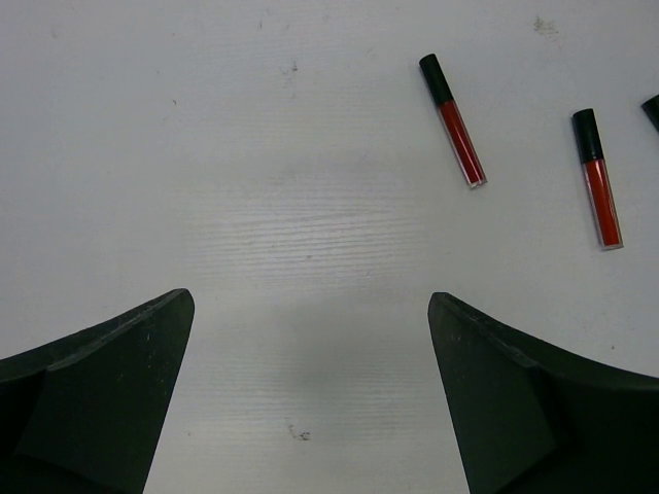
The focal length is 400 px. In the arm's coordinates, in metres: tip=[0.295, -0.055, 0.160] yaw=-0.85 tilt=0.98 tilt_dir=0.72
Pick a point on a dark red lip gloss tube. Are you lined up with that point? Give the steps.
Dark red lip gloss tube: pixel (430, 69)
Where the gripper would land if it went straight down: (318, 296)
Error right in the picture ~ 0.081 m
Error up in the picture ~ 0.165 m
Picture right, in the arm's axes = (cos(yaw), sin(yaw)) = (cos(-0.85), sin(-0.85)) = (0.660, -0.751)
Picture up, in the arm's axes = (-sin(yaw), cos(yaw)) = (0.751, 0.660)
Move = error right * picture right + error up * picture up = 0.081 * (0.660, -0.751) + 0.165 * (0.751, 0.660) = (0.177, 0.048) m
Goal = tip + move = (0.295, -0.055) + (0.177, 0.048) = (0.472, -0.007) m
Length of the move = sqrt(0.177**2 + 0.048**2) = 0.183 m
Lined up (within 0.02 m)? 0.183 >= 0.02, so no
